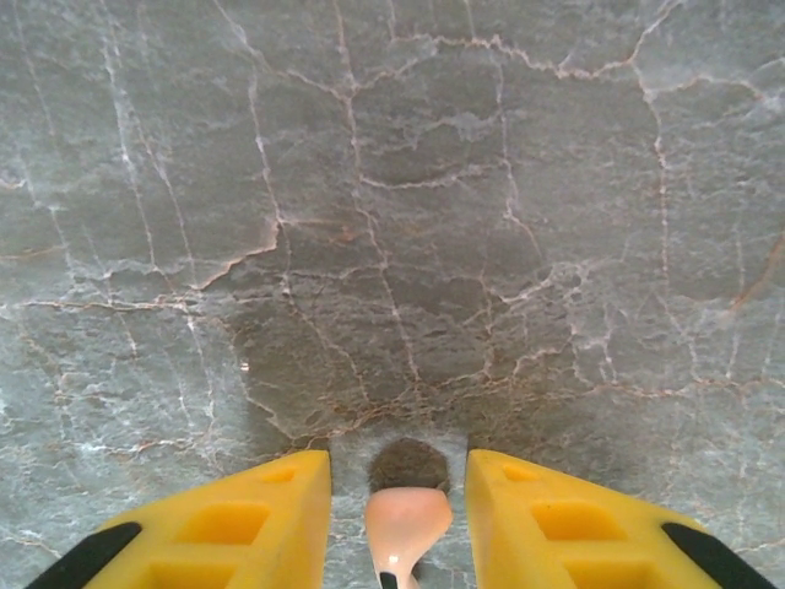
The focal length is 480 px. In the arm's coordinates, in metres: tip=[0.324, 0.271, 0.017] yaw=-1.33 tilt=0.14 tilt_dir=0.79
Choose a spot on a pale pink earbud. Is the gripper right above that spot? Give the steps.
Pale pink earbud: at (407, 518)
Spot straight below the gripper: (399, 470)
Gap right in the image ≈ 0.002 m
Gap up in the image ≈ -0.005 m
Image right, in the arm's axes = (cos(yaw), sin(yaw)) = (cos(-1.33), sin(-1.33)) = (0.238, -0.971)
Image up, in the arm's axes = (-sin(yaw), cos(yaw)) = (0.971, 0.238)
Move = gap right * image right + gap up * image up = 0.002 * (0.238, -0.971) + (-0.005) * (0.971, 0.238) = (-0.004, -0.003) m
Goal = tip + move = (0.324, 0.271) + (-0.004, -0.003) = (0.320, 0.268) m
Distance to move = sqrt((-0.004)^2 + (-0.003)^2) = 0.005 m
Lined up (within 0.02 m)? 0.005 < 0.02, so yes
